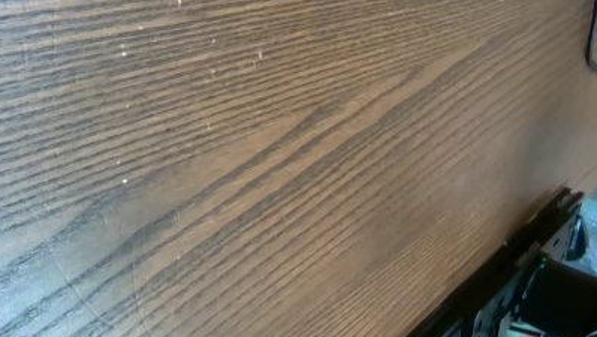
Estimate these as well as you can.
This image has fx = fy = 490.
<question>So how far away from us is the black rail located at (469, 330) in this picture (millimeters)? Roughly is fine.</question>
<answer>378 millimeters</answer>
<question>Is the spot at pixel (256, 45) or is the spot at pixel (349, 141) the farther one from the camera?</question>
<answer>the spot at pixel (349, 141)</answer>
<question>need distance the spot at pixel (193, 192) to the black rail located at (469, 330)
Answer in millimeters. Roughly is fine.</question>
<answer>287 millimeters</answer>
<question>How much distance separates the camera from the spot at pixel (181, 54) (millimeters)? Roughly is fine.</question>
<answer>164 millimeters</answer>
